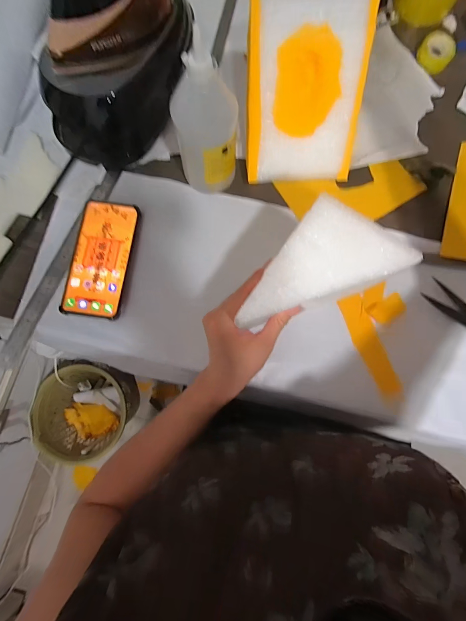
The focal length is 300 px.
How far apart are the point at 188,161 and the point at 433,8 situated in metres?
0.507

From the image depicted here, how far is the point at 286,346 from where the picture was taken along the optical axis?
16.16 inches

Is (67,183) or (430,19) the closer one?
(67,183)

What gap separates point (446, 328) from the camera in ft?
1.366

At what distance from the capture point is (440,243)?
0.433 meters

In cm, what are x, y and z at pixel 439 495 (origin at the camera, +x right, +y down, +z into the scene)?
(13.6, 12.2, 19.8)

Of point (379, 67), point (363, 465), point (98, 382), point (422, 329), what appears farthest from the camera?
point (98, 382)

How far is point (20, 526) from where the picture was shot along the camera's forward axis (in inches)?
37.92

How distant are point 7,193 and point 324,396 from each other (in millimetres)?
540

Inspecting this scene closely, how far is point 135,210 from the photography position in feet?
1.402

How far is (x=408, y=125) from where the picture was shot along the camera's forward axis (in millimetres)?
462

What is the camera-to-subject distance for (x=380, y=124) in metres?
0.462

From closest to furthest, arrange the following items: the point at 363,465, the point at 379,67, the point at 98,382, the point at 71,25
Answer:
1. the point at 363,465
2. the point at 71,25
3. the point at 379,67
4. the point at 98,382

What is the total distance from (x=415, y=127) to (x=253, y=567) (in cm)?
58.5

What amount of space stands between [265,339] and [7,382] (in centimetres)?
70.4

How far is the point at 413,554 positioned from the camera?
176 mm

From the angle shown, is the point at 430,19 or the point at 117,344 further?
the point at 430,19

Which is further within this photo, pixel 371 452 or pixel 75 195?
pixel 75 195

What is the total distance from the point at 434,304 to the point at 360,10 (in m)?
0.362

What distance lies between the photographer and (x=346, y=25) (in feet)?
1.103

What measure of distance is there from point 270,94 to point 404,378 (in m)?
0.405

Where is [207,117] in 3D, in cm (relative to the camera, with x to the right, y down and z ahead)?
(-2.7, -20.7, 32.1)

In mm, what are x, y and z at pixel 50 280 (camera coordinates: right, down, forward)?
(-258, -42, 425)
